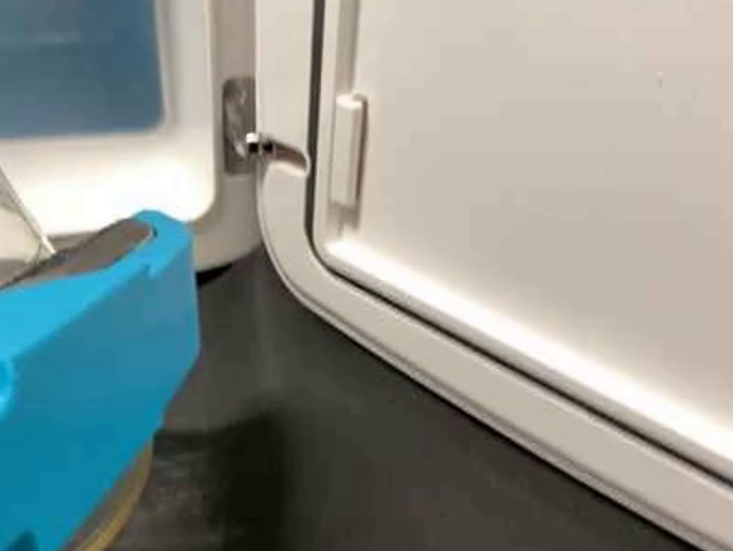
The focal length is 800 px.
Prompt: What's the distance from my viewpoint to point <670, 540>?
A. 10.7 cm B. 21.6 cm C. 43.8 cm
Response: B

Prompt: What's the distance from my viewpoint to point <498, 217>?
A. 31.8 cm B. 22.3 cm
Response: B

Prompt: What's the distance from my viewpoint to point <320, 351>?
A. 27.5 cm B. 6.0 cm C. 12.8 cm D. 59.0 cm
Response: A

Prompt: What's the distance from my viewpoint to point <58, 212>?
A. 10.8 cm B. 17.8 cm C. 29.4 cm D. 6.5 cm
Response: C

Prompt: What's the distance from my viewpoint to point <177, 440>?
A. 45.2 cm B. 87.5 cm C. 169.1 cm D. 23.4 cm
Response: D

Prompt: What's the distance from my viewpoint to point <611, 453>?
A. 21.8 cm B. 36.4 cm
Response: A

